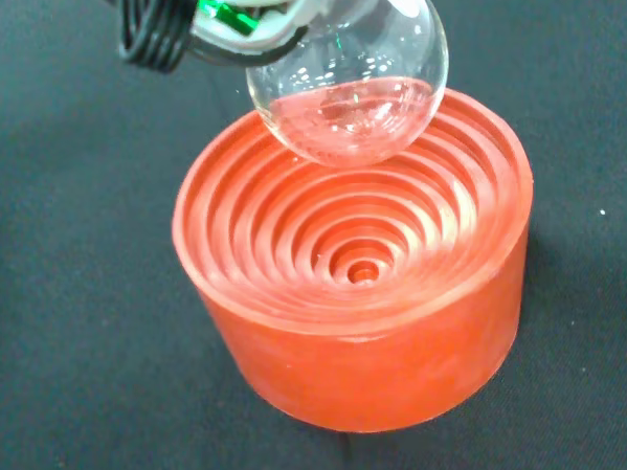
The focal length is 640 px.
pixel (18, 336)/pixel (378, 42) farther from lens: Pixel (18, 336).
the red ribbed stand at (351, 296) distance from lens: 17.2 centimetres.
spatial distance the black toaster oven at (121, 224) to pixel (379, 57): Can't see any black toaster oven.
